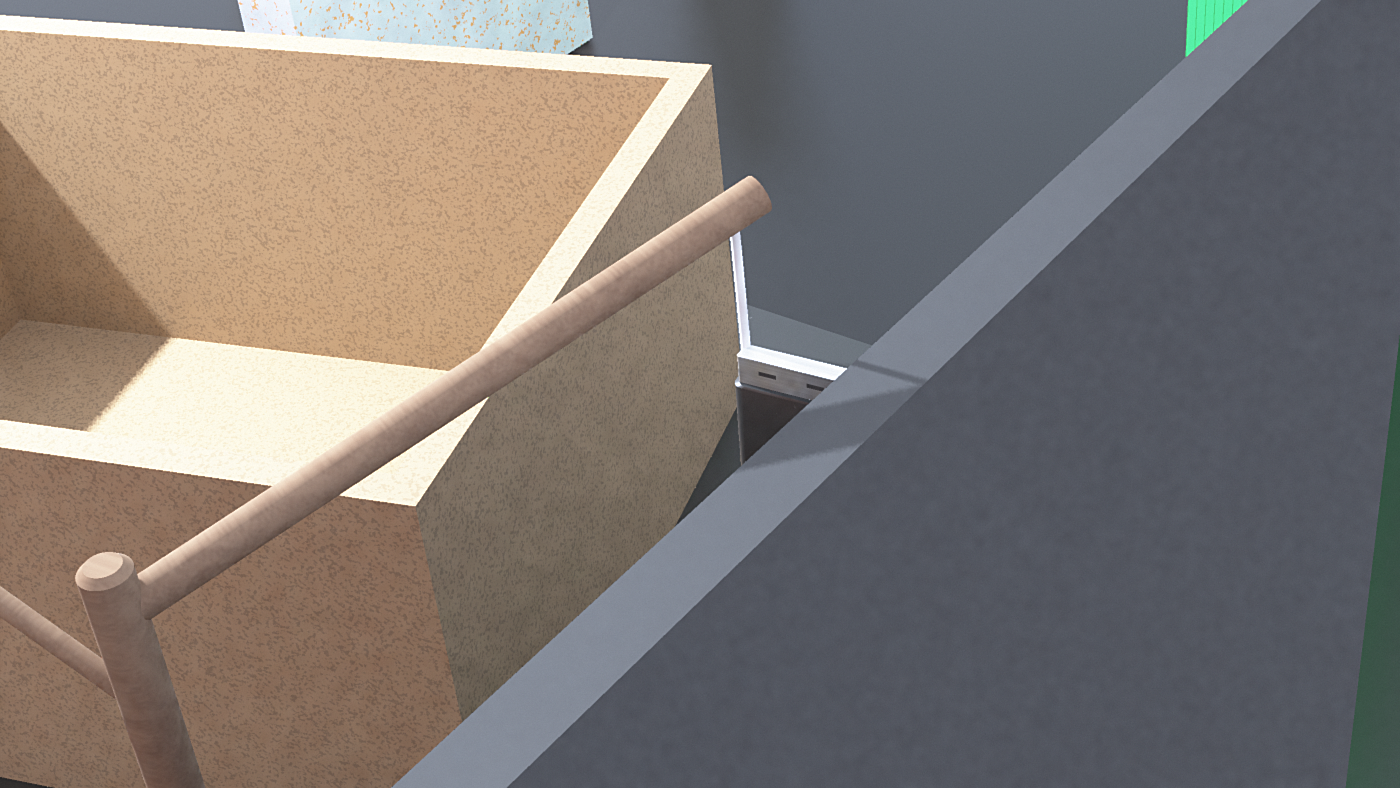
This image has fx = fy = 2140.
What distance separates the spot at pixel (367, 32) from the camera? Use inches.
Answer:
Looks like 99.6 inches.
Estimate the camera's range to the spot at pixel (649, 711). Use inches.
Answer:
18.1 inches or so.
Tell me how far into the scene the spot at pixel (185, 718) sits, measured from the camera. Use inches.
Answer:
It's 30.4 inches away.
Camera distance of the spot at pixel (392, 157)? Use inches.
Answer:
I'd say 37.8 inches.
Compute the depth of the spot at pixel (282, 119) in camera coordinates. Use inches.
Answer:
38.1 inches or so.
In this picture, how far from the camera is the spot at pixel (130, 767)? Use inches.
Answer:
Depth: 31.5 inches.
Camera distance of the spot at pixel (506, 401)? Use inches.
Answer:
Maybe 28.7 inches.
